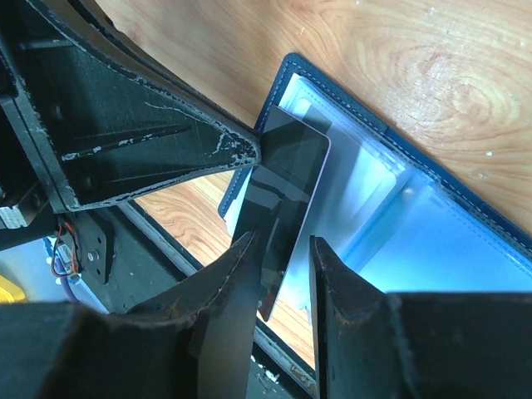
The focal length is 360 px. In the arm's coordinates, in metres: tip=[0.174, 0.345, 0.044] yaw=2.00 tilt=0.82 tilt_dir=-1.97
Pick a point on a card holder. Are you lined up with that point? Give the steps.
Card holder: pixel (408, 226)
Where the gripper would land if lowered straight down: (303, 230)
Error right in the image ≈ 0.043 m
Error up in the image ≈ 0.007 m
Image right, in the arm's axes = (cos(yaw), sin(yaw)) = (cos(2.00), sin(2.00)) = (-0.416, 0.909)
Image up, in the arm's axes = (-sin(yaw), cos(yaw)) = (-0.909, -0.416)
Move = error right × image right + error up × image up = 0.043 × (-0.416, 0.909) + 0.007 × (-0.909, -0.416) = (-0.024, 0.036) m
Goal = tip + move = (0.174, 0.345) + (-0.024, 0.036) = (0.150, 0.381) m
Distance to move = √((-0.024)² + 0.036²) = 0.043 m
Lined up (within 0.02 m)? 0.043 ≥ 0.02, so no
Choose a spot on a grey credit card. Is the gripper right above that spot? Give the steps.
Grey credit card: pixel (283, 183)
Where the gripper would land if lowered straight down: (303, 230)
Error right in the image ≈ -0.012 m
Error up in the image ≈ 0.020 m
Image right, in the arm's axes = (cos(yaw), sin(yaw)) = (cos(2.00), sin(2.00)) = (-0.416, 0.909)
Image up, in the arm's axes = (-sin(yaw), cos(yaw)) = (-0.909, -0.416)
Move = error right × image right + error up × image up = -0.012 × (-0.416, 0.909) + 0.020 × (-0.909, -0.416) = (-0.013, -0.019) m
Goal = tip + move = (0.174, 0.345) + (-0.013, -0.019) = (0.161, 0.326) m
Distance to move = √((-0.013)² + (-0.019)²) = 0.023 m
Lined up (within 0.02 m)? 0.023 ≥ 0.02, so no
